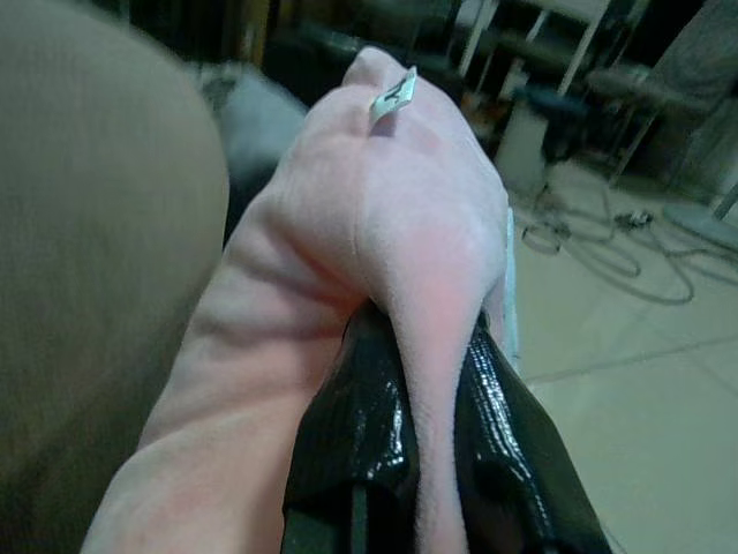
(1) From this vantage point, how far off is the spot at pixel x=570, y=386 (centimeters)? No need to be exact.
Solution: Around 83 cm.
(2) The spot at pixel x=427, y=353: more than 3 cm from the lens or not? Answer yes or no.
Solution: Yes
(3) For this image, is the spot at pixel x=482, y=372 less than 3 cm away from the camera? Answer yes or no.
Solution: No
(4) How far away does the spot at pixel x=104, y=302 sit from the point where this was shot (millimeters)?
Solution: 179 mm.
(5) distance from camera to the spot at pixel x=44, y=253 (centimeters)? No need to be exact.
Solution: The spot at pixel x=44, y=253 sits about 17 cm away.
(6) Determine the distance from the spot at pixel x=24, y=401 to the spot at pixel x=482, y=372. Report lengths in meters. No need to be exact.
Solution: Approximately 0.15 m.
